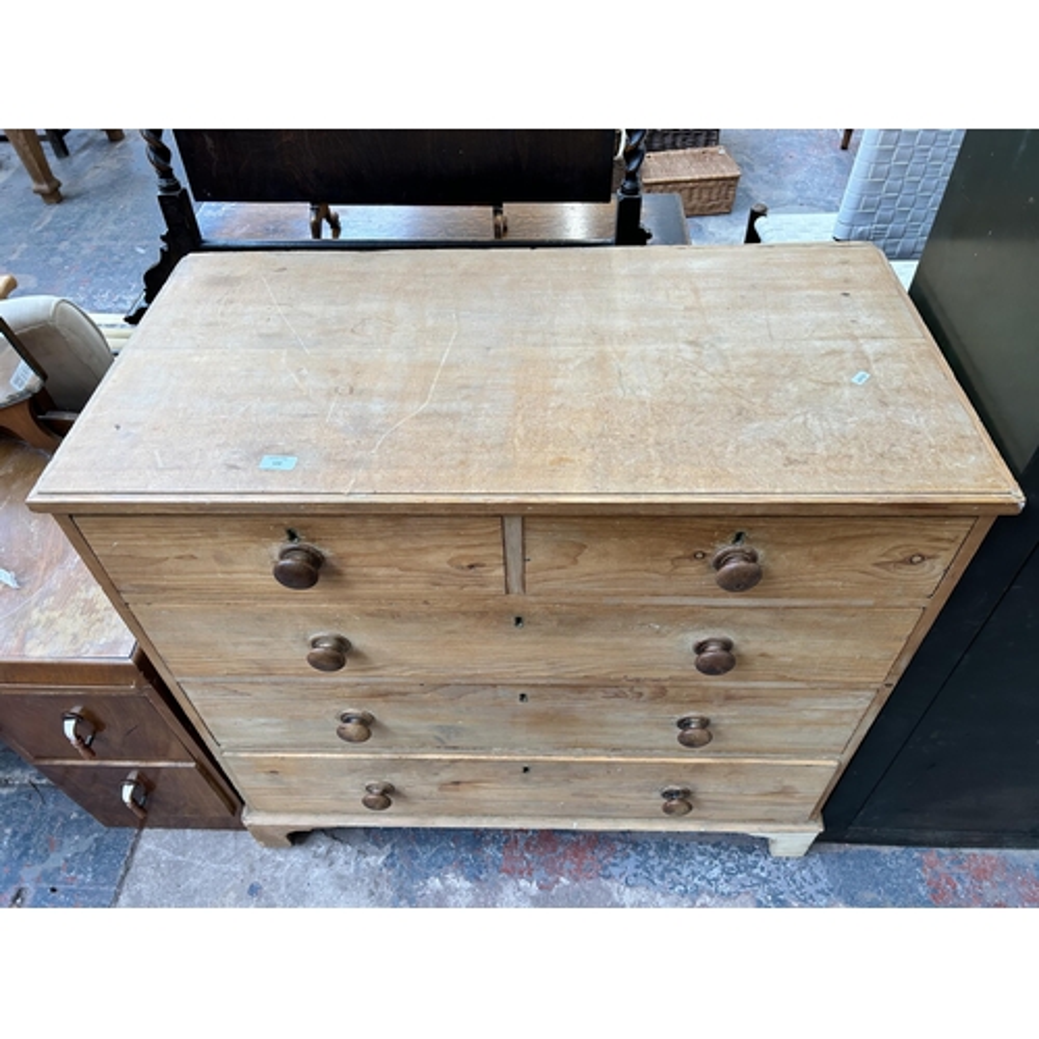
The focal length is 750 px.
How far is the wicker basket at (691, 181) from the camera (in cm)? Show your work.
Edge pixels: (641, 181), (739, 181)
True span: about 37.8 cm
Span in the image = 739 - 641 = 98 px
Depth = focal length * true span / span in the image = 750 * 37.8 / 98 = 289.3 cm
